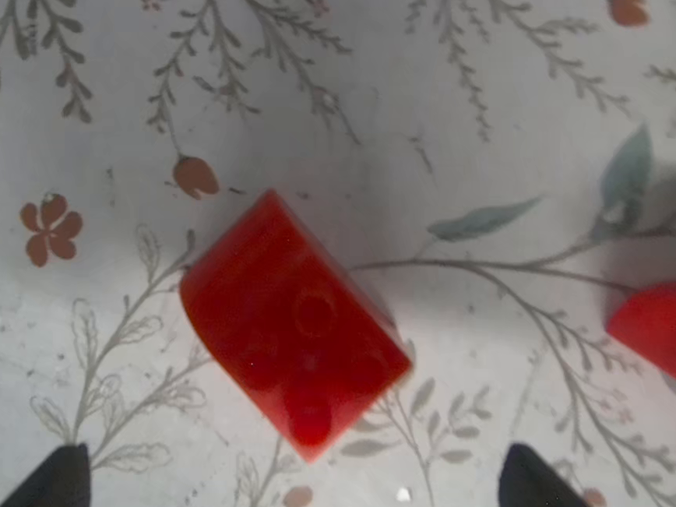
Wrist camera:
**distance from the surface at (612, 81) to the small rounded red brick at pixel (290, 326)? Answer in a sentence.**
I'd say 3.7 inches.

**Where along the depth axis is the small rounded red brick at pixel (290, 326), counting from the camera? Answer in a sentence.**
Its depth is about 4.6 inches.

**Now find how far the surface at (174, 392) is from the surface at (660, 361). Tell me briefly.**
4.5 inches

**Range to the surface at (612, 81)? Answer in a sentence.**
That's 5.1 inches.

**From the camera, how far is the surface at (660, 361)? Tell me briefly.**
5.0 inches from the camera.

